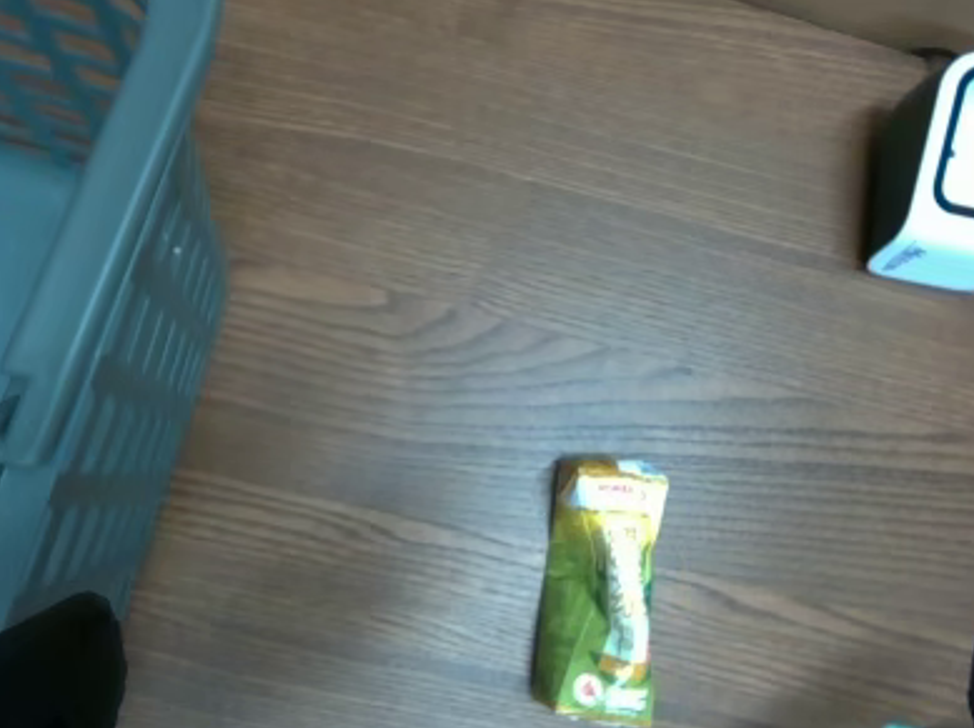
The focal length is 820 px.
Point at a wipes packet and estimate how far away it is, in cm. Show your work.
Location: (594, 629)
Opposite edges: (591, 718), (608, 461)
Size in the image = √((608 − 591)² + (718 − 461)²) = 258 px
Physical size ≈ 12.9 cm
Distance = focal length × physical size ÷ size in the image = 820 × 12.9 ÷ 258 = 41.0 cm
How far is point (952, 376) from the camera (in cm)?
52.0
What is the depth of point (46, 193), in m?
0.436
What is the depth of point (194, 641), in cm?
42.6
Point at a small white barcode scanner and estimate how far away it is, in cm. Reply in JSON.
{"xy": [972, 146], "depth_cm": 46.6}
